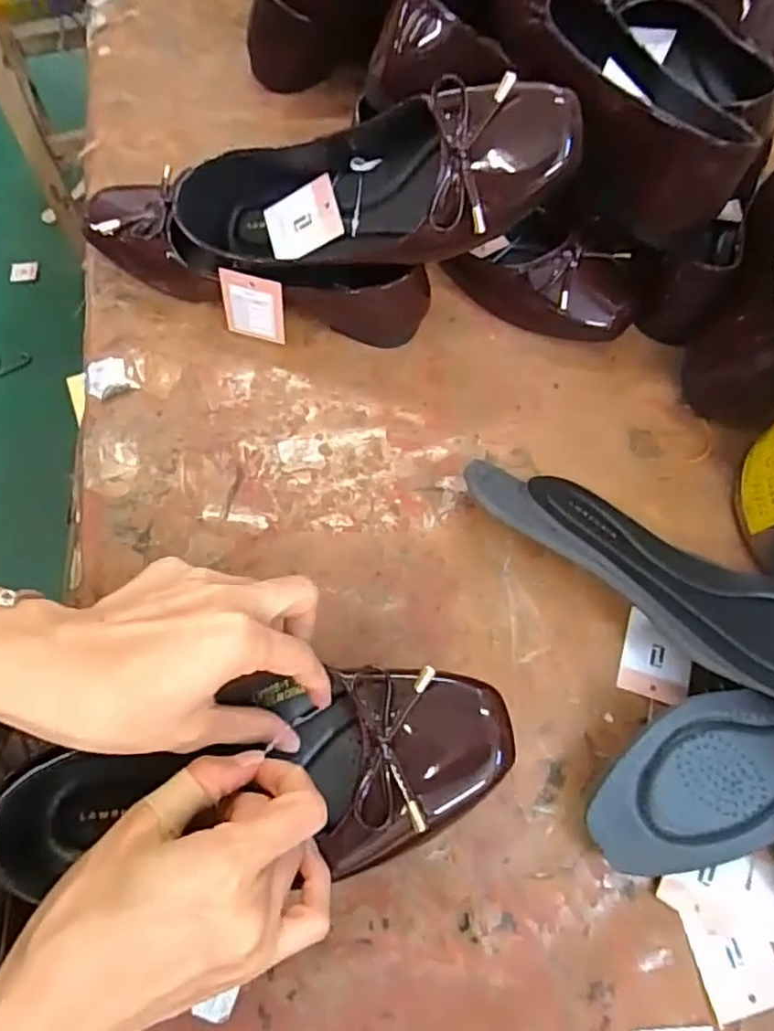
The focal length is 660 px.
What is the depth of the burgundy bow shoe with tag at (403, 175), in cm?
37.7
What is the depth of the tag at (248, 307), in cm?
42.1
